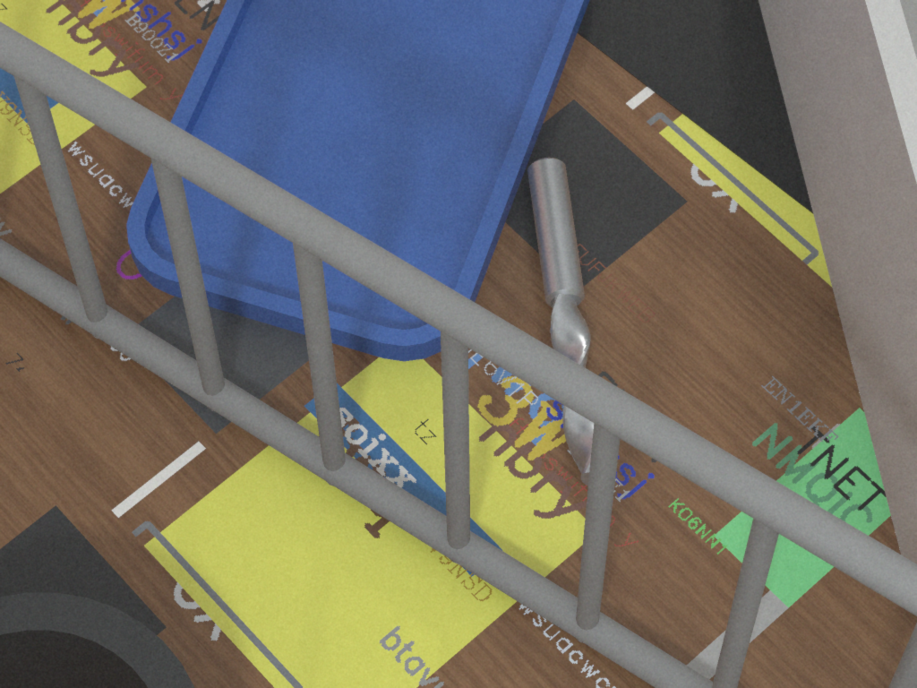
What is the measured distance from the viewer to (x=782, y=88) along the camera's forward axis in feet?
2.687

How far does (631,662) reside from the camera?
2.352 ft

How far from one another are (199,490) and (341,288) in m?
0.081

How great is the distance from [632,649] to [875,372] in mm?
113

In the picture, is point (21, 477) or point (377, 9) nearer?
point (21, 477)

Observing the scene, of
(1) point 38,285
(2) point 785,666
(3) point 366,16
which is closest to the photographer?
(2) point 785,666

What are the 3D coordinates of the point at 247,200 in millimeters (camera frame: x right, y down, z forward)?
(-53, -36, 620)

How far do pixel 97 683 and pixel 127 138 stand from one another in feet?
0.578

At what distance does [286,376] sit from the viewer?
0.773 m

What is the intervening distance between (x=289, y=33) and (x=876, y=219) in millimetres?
223

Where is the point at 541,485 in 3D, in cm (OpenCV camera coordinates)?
(2.6, 4.4, 75.5)

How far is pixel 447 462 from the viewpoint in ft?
2.236

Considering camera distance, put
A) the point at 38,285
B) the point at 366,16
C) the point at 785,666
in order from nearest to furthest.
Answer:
the point at 785,666 < the point at 38,285 < the point at 366,16

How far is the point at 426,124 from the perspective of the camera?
81.2cm

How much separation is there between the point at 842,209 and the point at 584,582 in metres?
0.152

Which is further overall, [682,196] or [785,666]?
[682,196]

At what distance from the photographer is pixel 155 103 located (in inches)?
32.31

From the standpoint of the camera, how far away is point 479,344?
60.2cm

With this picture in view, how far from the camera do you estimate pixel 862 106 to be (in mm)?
711

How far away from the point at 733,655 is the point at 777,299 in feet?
0.513

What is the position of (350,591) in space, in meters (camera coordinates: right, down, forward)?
(-0.033, 0.075, 0.739)

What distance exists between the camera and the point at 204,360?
2.416 ft
